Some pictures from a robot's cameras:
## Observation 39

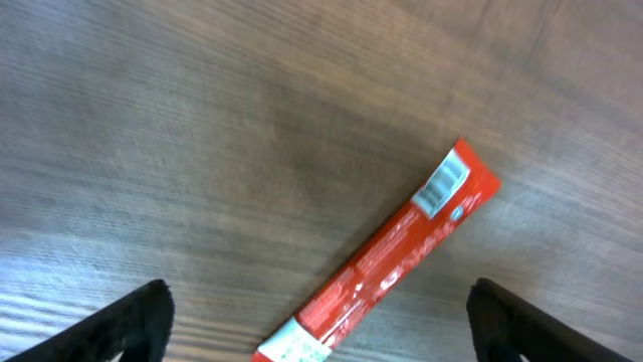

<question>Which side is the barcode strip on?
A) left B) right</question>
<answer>B</answer>
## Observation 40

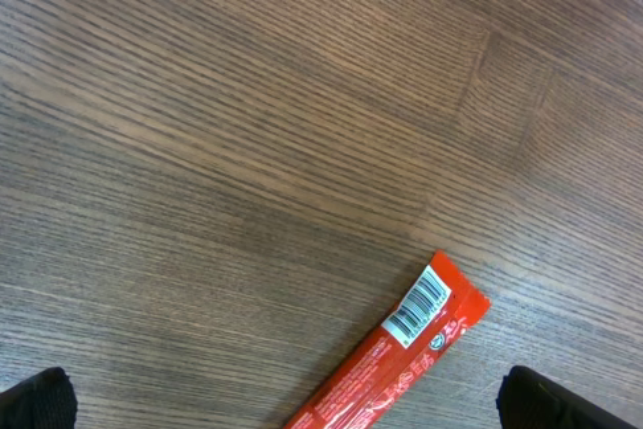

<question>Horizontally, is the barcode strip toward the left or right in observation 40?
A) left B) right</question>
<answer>B</answer>
